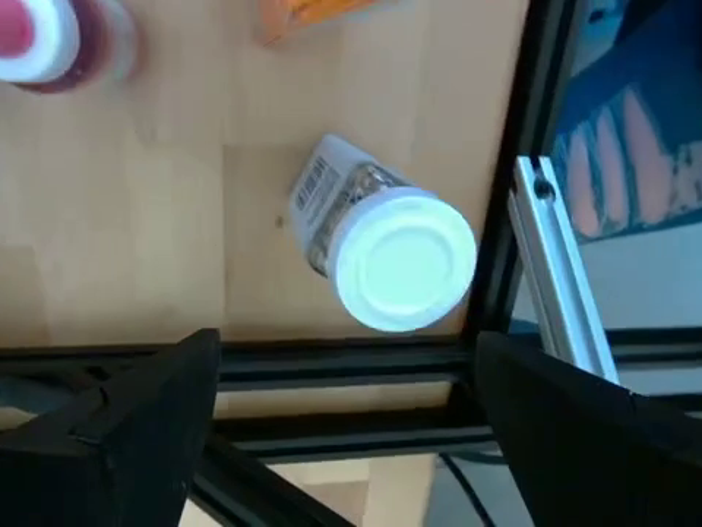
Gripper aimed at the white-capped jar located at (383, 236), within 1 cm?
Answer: nope
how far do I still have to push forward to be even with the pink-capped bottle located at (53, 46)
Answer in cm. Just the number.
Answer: 3.3
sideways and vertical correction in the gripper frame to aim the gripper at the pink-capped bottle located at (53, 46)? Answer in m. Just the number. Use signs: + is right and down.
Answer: [-0.073, -0.068]
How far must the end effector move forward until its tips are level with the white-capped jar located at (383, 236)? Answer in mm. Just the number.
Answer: 38
